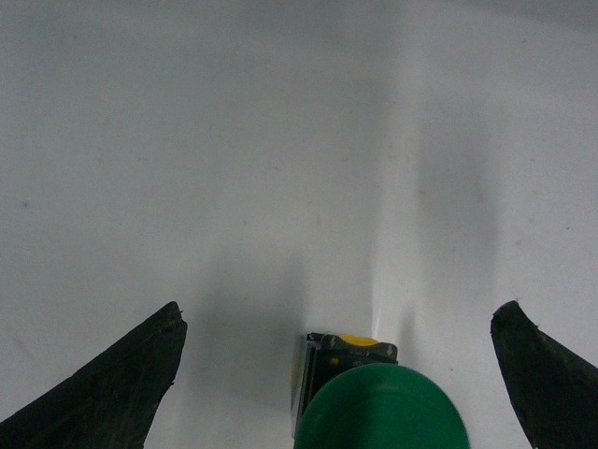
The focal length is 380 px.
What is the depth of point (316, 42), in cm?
17.1
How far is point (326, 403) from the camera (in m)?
0.07
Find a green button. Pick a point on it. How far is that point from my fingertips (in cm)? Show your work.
Where the fingertips would meet: pixel (337, 319), depth ≈ 10.1 cm
Green button: pixel (378, 406), depth ≈ 7.4 cm
Forward = object depth − fingertip depth = 7.4 − 10.1 = -2.7 cm
Right of the fingertips ≈ 0.6 cm
Down from the fingertips ≈ 1.1 cm
Total distance = √(forward² + right² + down²) = √((-2.7)² + 0.6² + 1.1²) = 3.0 cm
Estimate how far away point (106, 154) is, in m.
0.15
